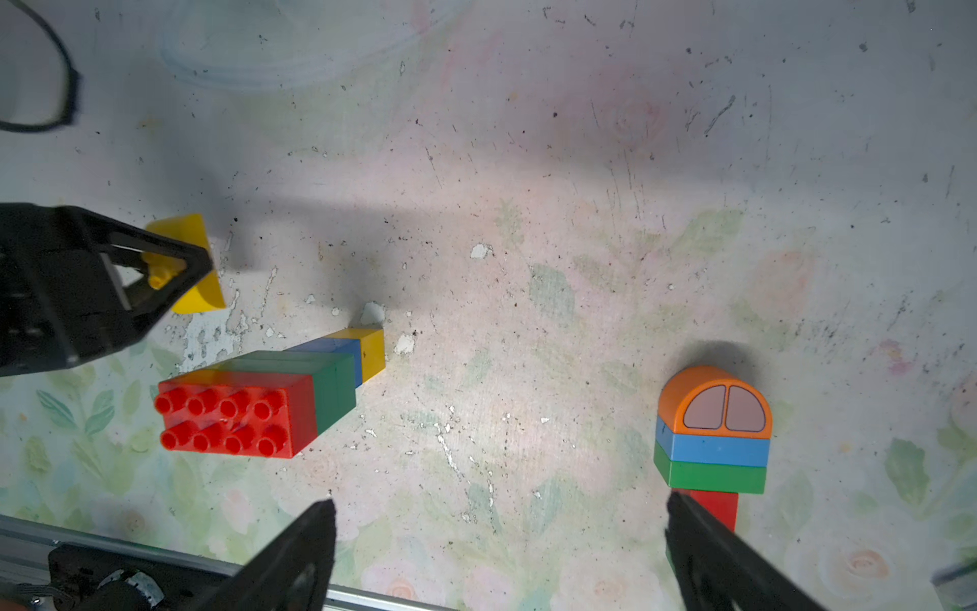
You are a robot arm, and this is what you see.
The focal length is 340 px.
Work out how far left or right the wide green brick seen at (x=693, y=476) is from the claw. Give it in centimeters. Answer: Right 13.9 cm.
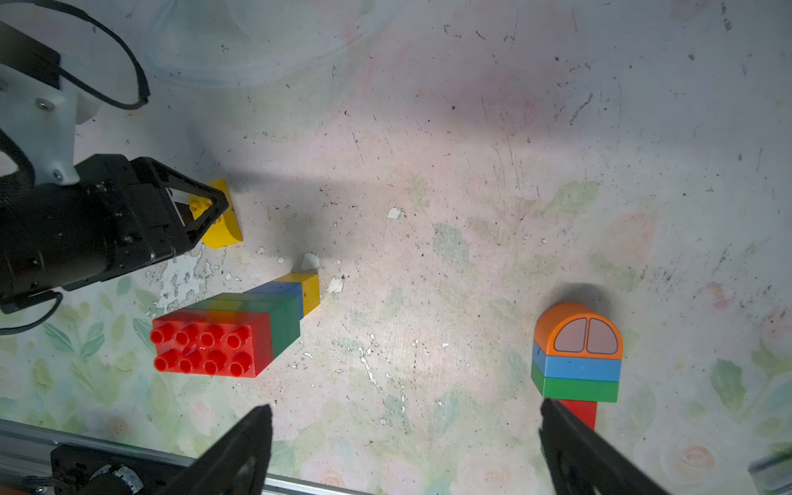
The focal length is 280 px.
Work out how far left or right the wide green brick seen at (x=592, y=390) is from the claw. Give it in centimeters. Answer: Right 17.0 cm.
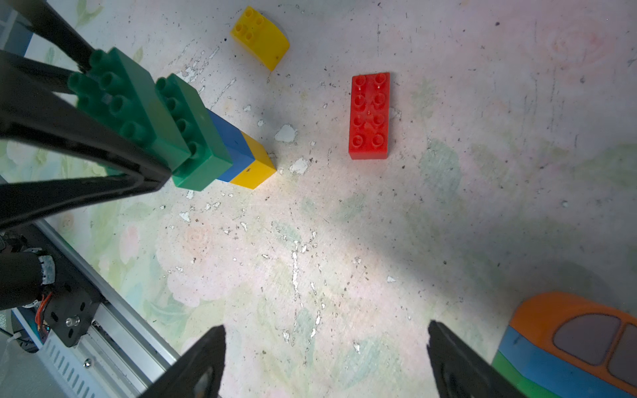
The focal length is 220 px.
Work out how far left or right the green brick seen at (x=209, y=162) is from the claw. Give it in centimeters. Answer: Left 6.8 cm.
